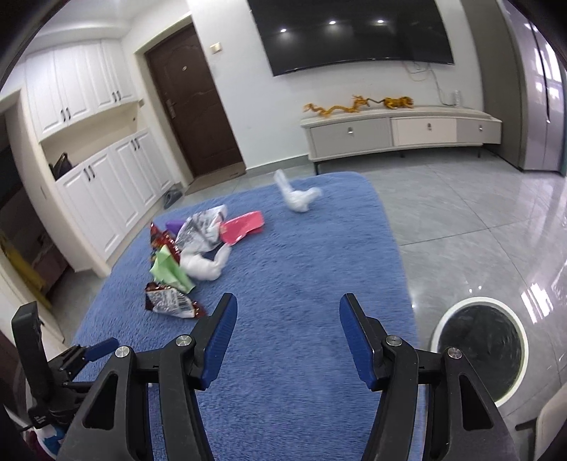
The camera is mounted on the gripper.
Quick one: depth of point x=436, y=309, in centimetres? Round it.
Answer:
59 cm
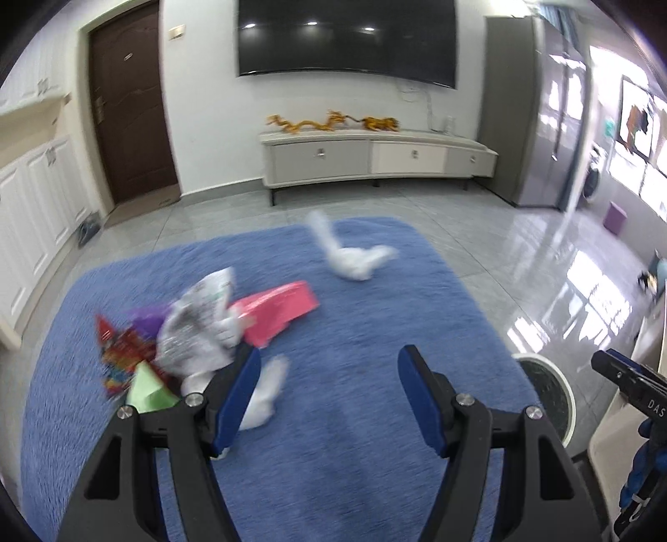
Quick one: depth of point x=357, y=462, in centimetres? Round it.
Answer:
14 cm
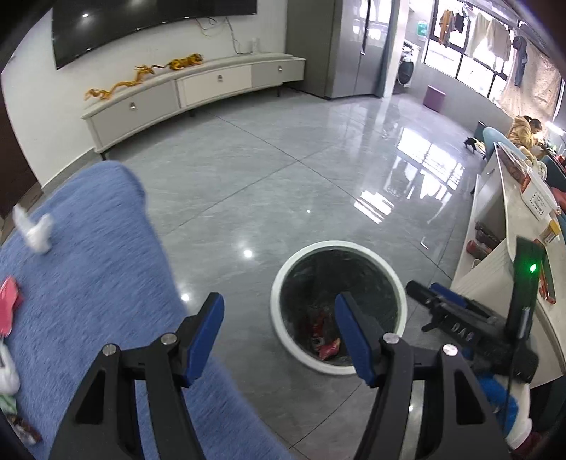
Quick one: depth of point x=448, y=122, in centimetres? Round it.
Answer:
208 cm
